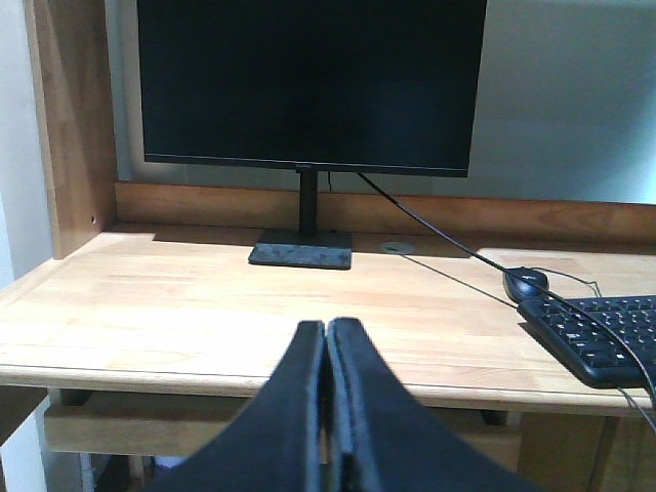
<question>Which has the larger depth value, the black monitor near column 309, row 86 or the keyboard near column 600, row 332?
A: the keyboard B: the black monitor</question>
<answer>B</answer>
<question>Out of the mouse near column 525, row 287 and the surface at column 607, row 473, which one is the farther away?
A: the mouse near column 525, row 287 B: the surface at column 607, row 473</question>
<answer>A</answer>
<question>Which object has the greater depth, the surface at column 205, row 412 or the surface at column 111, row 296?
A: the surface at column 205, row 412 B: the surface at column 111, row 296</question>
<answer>B</answer>
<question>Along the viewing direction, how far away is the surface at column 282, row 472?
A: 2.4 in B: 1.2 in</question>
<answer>A</answer>
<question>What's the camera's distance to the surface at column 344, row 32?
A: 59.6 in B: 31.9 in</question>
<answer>B</answer>
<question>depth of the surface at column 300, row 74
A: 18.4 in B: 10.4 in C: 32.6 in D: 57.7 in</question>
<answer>C</answer>
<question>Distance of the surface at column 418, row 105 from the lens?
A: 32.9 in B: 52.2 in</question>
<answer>A</answer>
